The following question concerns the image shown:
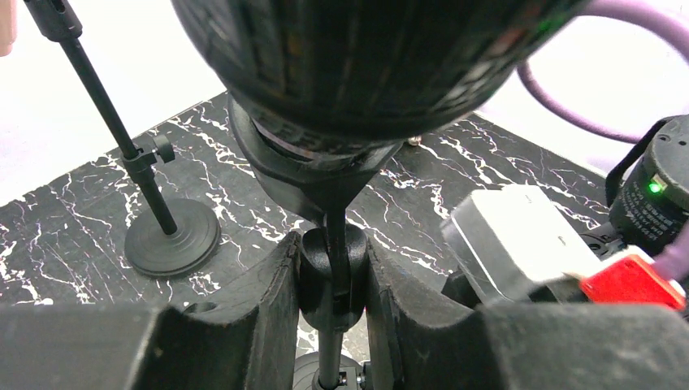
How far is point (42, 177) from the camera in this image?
0.484m

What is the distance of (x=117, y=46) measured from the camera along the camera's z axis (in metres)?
0.484

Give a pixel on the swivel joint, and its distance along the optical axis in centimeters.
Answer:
(325, 258), 10.9 centimeters

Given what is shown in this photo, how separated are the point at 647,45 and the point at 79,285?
2.606ft

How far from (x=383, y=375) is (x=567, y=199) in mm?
568

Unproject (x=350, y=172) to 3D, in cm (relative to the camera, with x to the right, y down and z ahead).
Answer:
(0.3, -0.7, 9.0)

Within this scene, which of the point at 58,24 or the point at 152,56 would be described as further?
the point at 152,56

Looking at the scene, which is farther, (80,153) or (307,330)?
(80,153)

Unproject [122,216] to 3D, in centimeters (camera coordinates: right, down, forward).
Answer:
(-28.2, 2.4, 45.6)

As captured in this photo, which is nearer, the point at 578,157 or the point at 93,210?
the point at 93,210

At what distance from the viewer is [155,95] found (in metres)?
0.563

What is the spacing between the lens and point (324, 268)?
0.108 m

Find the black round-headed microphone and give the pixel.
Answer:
(366,65)

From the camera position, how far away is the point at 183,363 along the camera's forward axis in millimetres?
38

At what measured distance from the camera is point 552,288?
11.3cm

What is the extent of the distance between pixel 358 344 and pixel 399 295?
32.2 centimetres

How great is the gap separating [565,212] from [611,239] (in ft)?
1.212

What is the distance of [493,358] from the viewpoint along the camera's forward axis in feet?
0.101

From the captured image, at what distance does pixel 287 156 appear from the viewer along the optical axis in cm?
8.6
